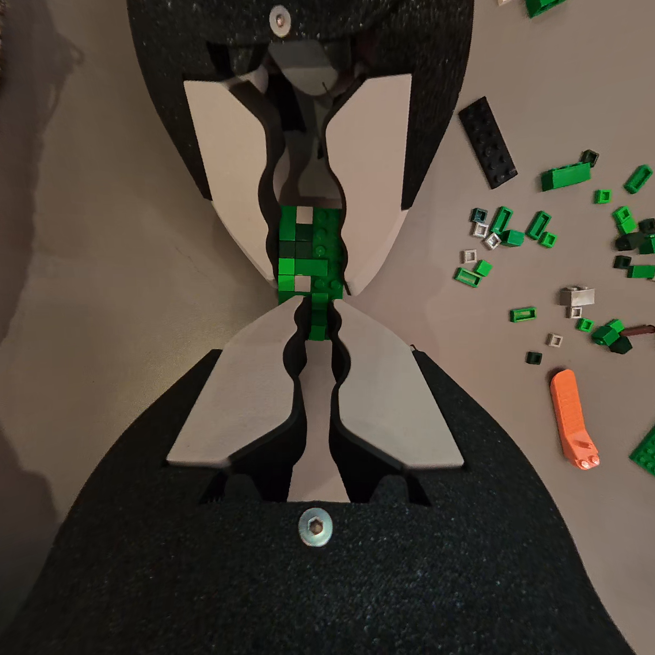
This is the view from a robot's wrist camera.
### What distance is there between the spot at pixel <69, 2> and the black plate at pixel <488, 144>?
23.0 centimetres

### I'm wondering how far the spot at pixel <2, 558> is from the assembly at pixel <309, 254>.
27.1 centimetres

### Distance between the spot at pixel <159, 99> and the spot at pixel <621, 581> please
43.5 centimetres

### Let me know whether the spot at pixel <2, 558> is farther from the camera than 10 centimetres. Return a boolean.
True

### nearer the camera? the black plate at pixel <488, 144> or the assembly at pixel <309, 254>
The assembly

